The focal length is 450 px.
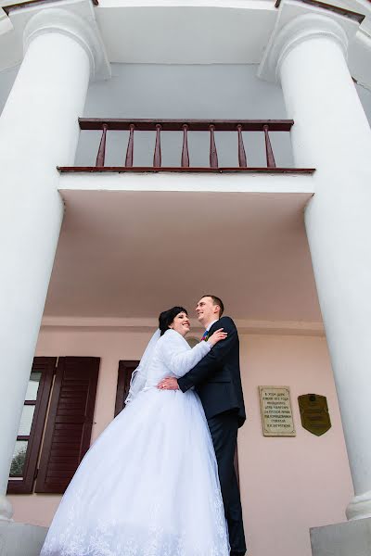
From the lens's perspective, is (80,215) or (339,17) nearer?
(80,215)

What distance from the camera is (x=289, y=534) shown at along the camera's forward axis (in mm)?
5047

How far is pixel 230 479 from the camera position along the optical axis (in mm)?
2701

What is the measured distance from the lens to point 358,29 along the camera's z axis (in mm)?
5586

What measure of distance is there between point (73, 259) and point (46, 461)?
7.96 ft

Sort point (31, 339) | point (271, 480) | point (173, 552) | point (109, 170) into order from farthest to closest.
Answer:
point (271, 480), point (109, 170), point (31, 339), point (173, 552)

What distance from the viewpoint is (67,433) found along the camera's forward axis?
5438mm

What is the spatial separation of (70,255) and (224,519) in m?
3.31

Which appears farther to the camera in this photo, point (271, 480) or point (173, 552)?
point (271, 480)

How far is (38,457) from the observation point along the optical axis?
210 inches

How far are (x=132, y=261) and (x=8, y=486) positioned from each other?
2.92 metres

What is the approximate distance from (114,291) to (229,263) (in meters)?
1.52

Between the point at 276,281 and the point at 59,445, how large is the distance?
328 centimetres

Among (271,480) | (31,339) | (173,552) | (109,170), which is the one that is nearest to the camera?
(173,552)

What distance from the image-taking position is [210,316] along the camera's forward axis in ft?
11.3

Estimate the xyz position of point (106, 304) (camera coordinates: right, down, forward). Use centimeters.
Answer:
(-104, 35, 588)

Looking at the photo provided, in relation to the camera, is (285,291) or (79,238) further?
(285,291)

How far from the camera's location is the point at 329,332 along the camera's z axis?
3549 mm

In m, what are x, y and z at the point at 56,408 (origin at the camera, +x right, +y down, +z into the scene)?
(-1.62, 1.63, 5.59)

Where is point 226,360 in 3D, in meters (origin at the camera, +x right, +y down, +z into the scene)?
(0.28, 0.56, 3.03)

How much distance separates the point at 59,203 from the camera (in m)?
4.21

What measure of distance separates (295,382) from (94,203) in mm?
3505

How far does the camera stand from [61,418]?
5.52 meters
